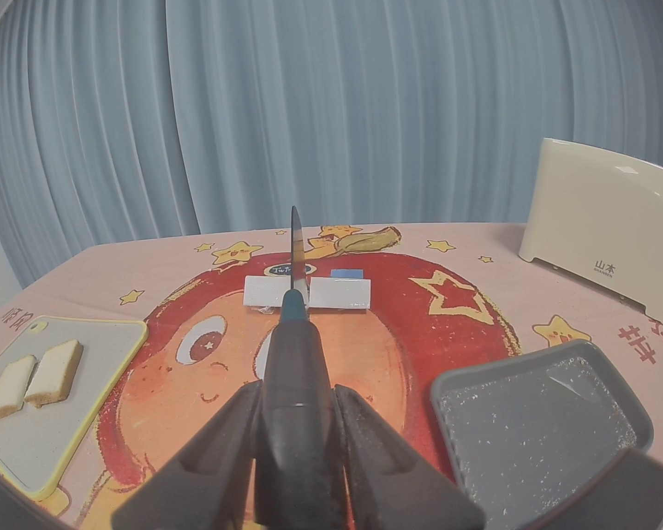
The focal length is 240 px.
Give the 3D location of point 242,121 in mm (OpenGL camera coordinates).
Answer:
(-315, 537, -764)

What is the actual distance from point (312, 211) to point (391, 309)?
2.446ft

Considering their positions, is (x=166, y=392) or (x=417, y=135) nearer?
(x=166, y=392)

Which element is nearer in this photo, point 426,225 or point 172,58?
point 426,225

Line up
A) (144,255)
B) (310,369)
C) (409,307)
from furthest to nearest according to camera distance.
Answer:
(144,255), (409,307), (310,369)

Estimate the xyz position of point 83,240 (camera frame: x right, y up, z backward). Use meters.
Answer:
(-1.521, 0.155, -1.006)

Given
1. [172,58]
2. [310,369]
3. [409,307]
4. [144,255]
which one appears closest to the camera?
[310,369]

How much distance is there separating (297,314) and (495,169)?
3.426ft

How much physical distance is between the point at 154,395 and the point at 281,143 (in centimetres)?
85.7

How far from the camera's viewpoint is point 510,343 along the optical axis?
0.169m

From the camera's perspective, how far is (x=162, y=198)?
892mm

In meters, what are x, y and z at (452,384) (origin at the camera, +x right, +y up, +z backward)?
(0.078, -0.074, -0.136)

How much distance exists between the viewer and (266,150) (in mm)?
839

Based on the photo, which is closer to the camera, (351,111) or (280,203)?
(351,111)

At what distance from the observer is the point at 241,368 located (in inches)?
6.47

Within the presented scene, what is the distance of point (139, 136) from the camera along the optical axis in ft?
2.473

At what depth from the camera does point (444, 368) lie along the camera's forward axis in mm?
157

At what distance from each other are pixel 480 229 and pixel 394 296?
26.6 cm

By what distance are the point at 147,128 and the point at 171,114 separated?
0.447 ft

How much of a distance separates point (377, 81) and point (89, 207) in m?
1.557

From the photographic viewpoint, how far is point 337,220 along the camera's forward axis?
923 mm

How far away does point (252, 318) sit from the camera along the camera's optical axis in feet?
0.707

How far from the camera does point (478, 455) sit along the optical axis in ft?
0.314
